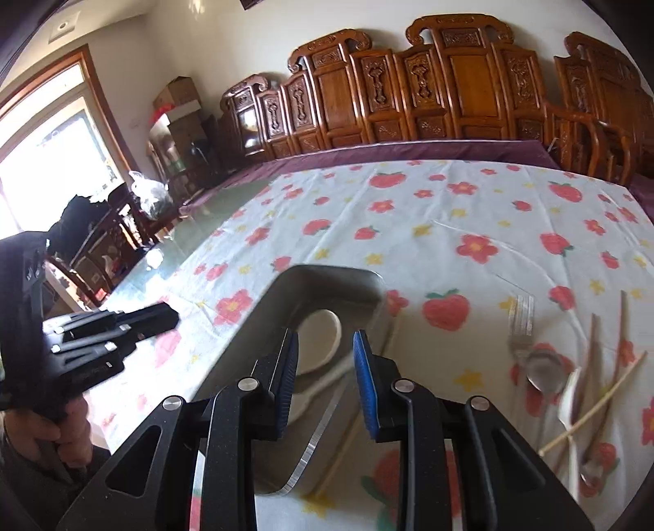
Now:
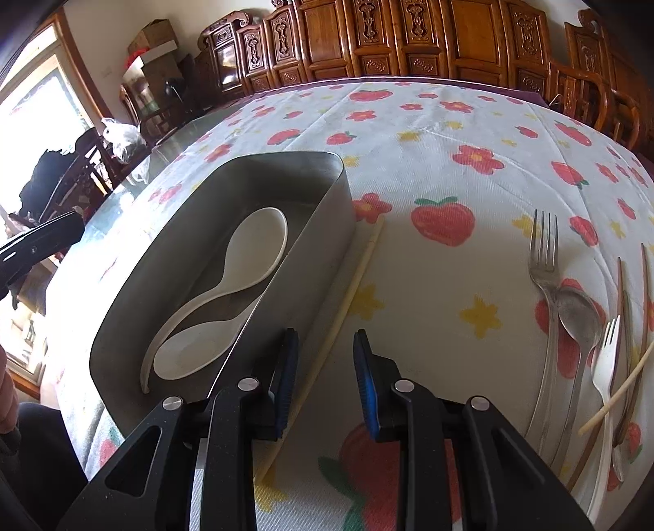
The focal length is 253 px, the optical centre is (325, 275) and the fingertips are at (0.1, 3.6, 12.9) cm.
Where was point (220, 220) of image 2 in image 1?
[281, 315]
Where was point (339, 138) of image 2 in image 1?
[364, 232]
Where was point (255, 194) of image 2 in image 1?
[308, 292]
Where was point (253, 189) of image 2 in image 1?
[306, 289]
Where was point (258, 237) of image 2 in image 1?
[314, 330]
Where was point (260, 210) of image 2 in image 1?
[318, 311]
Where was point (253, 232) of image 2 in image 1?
[312, 329]
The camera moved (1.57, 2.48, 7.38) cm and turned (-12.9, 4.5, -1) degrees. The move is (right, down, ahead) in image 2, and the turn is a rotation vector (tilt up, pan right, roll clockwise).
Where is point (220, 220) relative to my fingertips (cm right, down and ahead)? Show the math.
In image 1: (281, 315)
Lens distortion: too large to triangulate
Depth by eye ≈ 20.0 cm
Right of the camera ≈ -9.1 cm
Down from the camera ≈ -4.7 cm
From the fingertips = (right, down, depth) - fingertips = (-9.1, -4.7, 20.0) - (0.1, 3.6, 12.9) = (-9.2, -8.3, 7.1) cm
Between the fingers? no
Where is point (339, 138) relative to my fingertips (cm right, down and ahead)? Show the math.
In image 1: (364, 232)
Lens distortion: too large to triangulate
Depth by eye ≈ 27.8 cm
Right of the camera ≈ 1.7 cm
Down from the camera ≈ -17.0 cm
From the fingertips = (right, down, depth) - fingertips = (1.7, -17.0, 27.8) - (0.1, 3.6, 12.9) = (1.6, -20.6, 14.9) cm
Between the fingers? no
